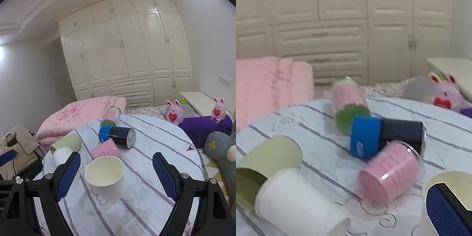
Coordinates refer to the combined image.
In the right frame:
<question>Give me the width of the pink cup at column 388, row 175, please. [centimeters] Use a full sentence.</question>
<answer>The span of the pink cup at column 388, row 175 from edge to edge is 8.5 centimeters.</answer>
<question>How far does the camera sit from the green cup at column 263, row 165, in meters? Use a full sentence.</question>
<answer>From the viewpoint of this photo, the green cup at column 263, row 165 is 0.272 meters away.</answer>
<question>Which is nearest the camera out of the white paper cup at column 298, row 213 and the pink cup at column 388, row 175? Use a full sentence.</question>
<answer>Between the white paper cup at column 298, row 213 and the pink cup at column 388, row 175, the lens is nearest to the white paper cup.</answer>
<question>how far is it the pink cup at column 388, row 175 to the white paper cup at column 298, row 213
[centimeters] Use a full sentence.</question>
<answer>The distance from the pink cup at column 388, row 175 to the white paper cup at column 298, row 213 is 11.5 centimeters.</answer>
